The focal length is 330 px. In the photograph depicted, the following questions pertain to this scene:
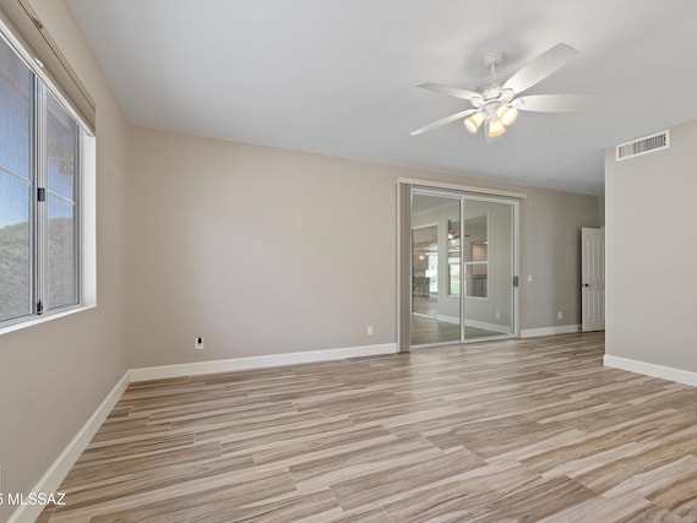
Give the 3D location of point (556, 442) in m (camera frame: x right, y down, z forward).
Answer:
(1.42, 1.24, 2.27)

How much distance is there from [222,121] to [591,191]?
663cm

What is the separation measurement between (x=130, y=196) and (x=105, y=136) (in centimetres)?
100

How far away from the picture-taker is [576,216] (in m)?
6.52

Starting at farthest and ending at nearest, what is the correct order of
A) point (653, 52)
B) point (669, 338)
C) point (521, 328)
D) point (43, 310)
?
point (521, 328) > point (669, 338) > point (653, 52) > point (43, 310)

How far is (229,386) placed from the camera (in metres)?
3.39

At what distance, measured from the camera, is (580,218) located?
6576 millimetres

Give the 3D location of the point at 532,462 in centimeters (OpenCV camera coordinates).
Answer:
(113, 123, 203)

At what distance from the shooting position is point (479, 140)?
3917mm

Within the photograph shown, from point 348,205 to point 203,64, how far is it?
2.47 metres

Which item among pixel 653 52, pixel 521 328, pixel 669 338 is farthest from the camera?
pixel 521 328

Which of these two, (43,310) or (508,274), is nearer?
(43,310)

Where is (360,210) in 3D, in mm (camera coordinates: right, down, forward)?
(173, -723, 4683)

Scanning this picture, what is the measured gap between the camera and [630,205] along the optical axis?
398cm

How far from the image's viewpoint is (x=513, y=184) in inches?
230

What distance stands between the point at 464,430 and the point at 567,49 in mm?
2474

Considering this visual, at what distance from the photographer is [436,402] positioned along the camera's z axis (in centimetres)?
299

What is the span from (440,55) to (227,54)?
151 cm

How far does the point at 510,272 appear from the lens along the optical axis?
5.94m

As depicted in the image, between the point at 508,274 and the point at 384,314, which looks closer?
the point at 384,314

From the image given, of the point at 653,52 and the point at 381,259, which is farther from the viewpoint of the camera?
the point at 381,259

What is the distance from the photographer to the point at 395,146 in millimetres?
4130

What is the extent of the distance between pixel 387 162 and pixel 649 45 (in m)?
2.96
